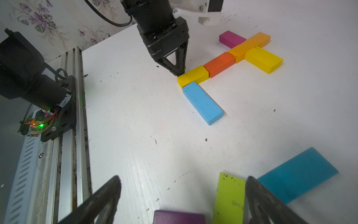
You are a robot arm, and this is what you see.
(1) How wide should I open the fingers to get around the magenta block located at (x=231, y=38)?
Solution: ~0.035 m
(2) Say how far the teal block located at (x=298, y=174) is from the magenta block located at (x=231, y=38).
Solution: ~0.271 m
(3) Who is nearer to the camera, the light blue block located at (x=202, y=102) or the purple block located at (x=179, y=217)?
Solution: The purple block
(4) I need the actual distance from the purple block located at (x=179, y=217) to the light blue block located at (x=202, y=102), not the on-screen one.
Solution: ~0.151 m
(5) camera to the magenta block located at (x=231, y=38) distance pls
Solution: ~0.294 m
